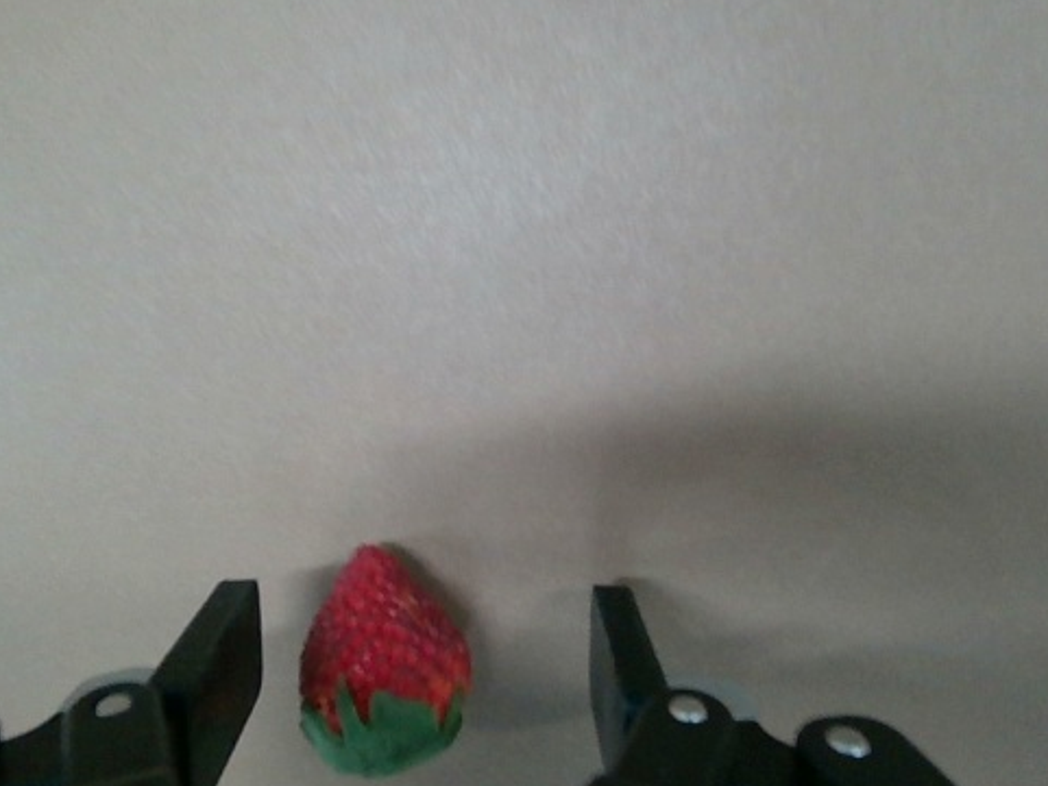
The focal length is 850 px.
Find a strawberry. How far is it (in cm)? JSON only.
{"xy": [384, 660], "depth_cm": 14.0}
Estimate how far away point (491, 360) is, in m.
0.16
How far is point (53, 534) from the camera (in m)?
0.18
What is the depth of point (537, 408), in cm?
16.1
